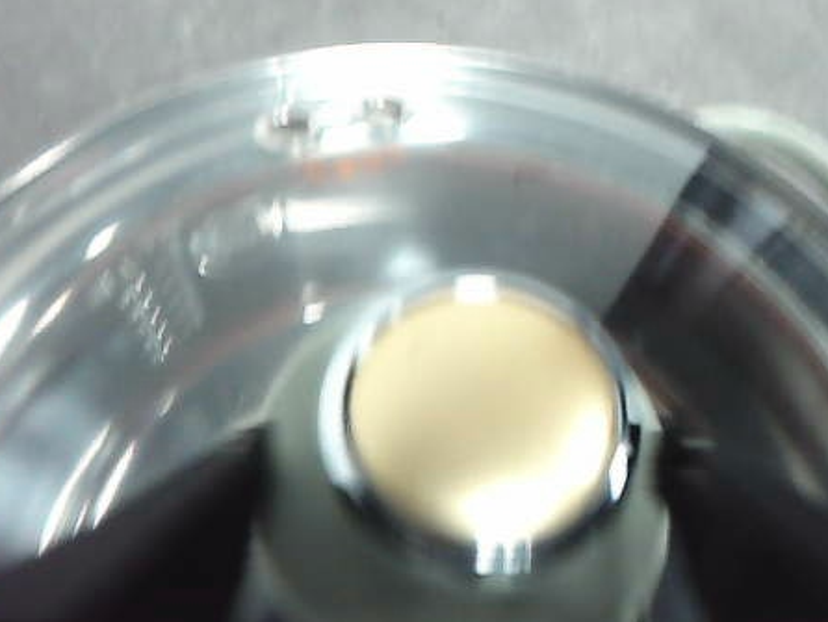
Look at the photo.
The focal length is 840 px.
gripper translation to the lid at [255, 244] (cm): left: 5.6 / up: 0.1 / forward: 9.9
